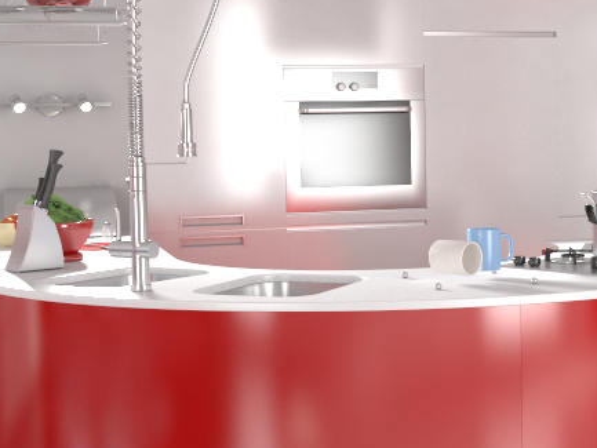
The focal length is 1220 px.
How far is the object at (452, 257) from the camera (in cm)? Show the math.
Edge pixels: (428, 256), (482, 259)
Physical size ~ 12.7 cm
Size in pixels = sqrt((482 - 428)**2 + (259 - 256)**2) = 54 px
Distance from the camera = focal length * physical size / size in pixels = 1220 * 12.7 / 54 = 286.9 cm
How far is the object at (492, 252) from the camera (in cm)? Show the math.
Edge pixels: (467, 239), (511, 239)
Physical size ~ 10.9 cm
Size in pixels = 511 - 467 = 44 px
Distance from the camera = focal length * physical size / size in pixels = 1220 * 10.9 / 44 = 302.2 cm
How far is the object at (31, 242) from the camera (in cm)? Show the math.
Edge pixels: (34, 205), (34, 270)
Physical size ~ 18.0 cm
Size in pixels = 270 - 205 = 65 px
Distance from the camera = focal length * physical size / size in pixels = 1220 * 18.0 / 65 = 337.8 cm
